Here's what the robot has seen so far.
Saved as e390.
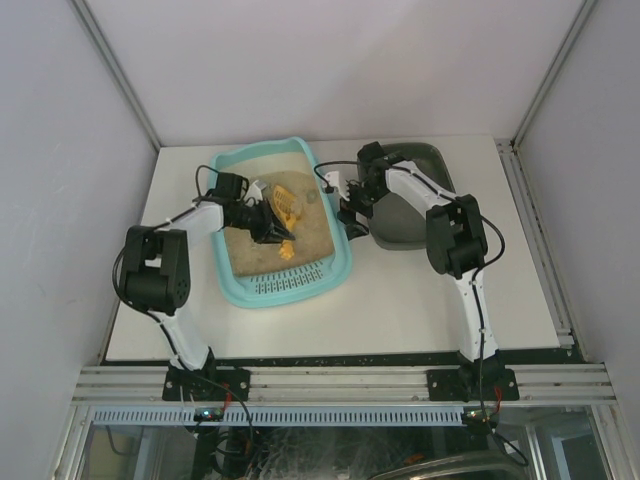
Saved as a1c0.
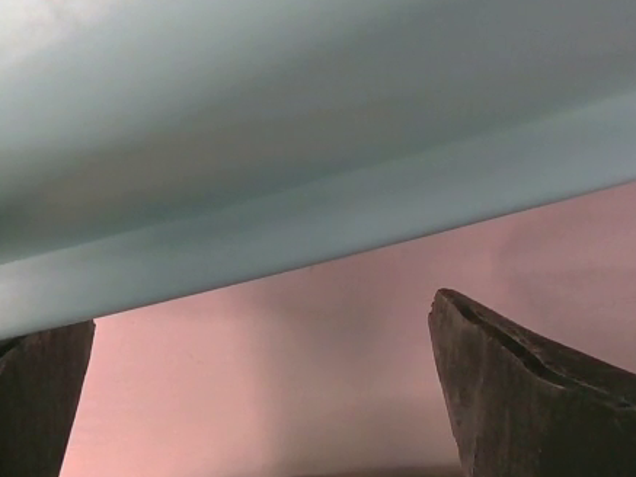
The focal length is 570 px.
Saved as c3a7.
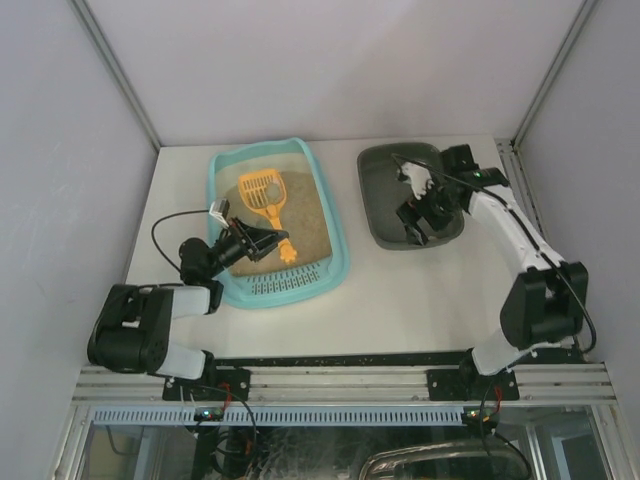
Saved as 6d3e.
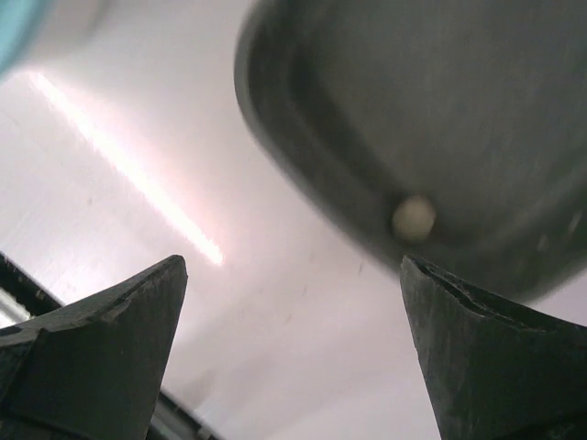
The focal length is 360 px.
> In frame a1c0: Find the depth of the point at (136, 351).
About 19.0 cm
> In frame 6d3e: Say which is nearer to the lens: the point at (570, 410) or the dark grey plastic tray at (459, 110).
The point at (570, 410)
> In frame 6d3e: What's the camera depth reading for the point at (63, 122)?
About 28.1 cm
